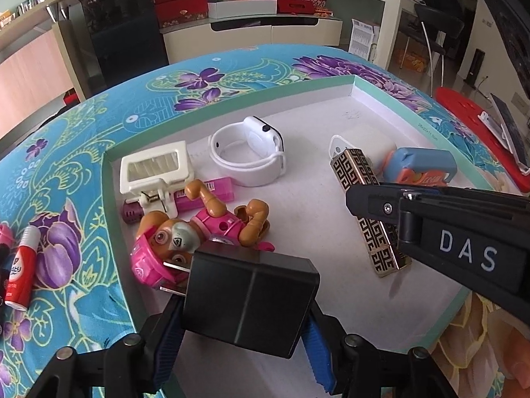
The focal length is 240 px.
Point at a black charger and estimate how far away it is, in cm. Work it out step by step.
Pixel: (249, 302)
Endpoints: (188, 282), (309, 312)
Apparent size = sqrt((309 - 188)**2 + (312 - 282)**2) = 125 px
Physical size ~ 5.1 cm
Distance = focal length * physical size / apparent size = 240 * 5.1 / 125 = 9.8 cm
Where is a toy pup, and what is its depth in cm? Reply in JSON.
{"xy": [196, 232], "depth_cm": 12.2}
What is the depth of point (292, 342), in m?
0.093
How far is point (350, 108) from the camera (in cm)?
22.8
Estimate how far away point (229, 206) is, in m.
0.163
